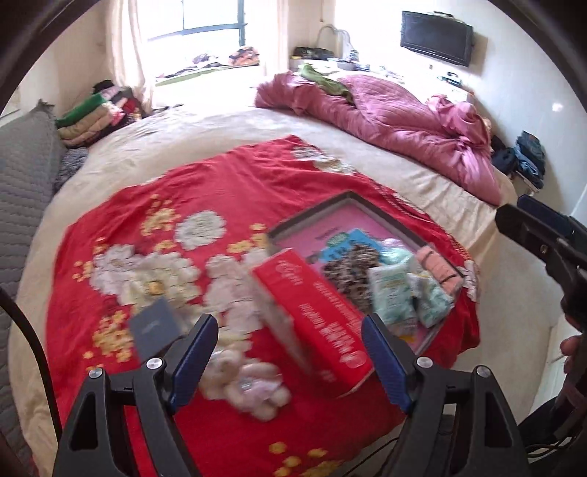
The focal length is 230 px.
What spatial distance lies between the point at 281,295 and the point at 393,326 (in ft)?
0.510

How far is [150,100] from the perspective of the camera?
157.0 centimetres

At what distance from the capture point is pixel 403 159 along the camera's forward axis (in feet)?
2.168

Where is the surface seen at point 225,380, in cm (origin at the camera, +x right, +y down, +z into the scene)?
(-8.1, 15.1, 23.7)

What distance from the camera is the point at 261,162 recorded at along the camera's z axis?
0.579 metres

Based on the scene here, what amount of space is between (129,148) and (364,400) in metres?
1.277

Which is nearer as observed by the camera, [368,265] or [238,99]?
[368,265]

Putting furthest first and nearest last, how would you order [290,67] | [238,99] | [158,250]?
[290,67] → [238,99] → [158,250]

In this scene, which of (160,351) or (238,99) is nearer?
(160,351)

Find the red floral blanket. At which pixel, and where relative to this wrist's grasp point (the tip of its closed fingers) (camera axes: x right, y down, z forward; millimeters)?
[206, 184], offset (-222, -223, 405)

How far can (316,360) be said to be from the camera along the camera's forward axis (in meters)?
0.212

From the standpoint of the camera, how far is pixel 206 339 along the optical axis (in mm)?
99

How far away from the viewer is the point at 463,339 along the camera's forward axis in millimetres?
306

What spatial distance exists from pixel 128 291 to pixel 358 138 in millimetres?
881

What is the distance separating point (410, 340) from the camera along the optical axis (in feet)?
0.911

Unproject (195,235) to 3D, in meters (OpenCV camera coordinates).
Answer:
(-0.192, -0.042, 0.423)

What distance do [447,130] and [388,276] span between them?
0.846m

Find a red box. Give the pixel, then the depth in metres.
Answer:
(316, 316), 0.231 metres

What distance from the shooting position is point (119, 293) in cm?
33.3
